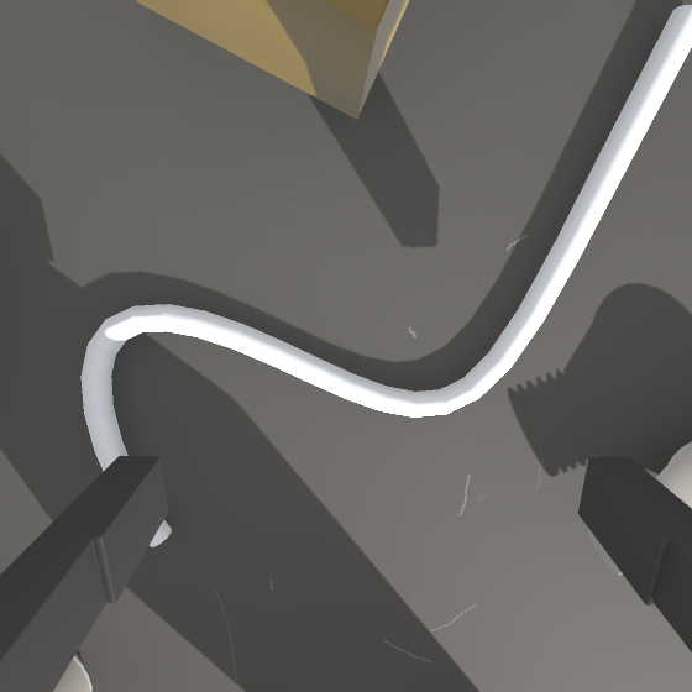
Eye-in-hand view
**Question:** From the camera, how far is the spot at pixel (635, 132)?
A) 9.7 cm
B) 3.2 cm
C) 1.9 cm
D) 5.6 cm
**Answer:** A

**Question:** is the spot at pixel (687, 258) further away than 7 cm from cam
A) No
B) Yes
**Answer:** B

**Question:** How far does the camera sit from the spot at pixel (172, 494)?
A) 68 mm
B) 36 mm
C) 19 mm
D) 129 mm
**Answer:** D

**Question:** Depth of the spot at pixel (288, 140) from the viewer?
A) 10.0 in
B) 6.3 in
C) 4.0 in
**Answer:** C

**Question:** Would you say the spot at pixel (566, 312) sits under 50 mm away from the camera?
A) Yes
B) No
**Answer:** B

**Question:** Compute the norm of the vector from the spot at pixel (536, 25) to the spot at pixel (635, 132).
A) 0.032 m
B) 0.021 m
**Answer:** A

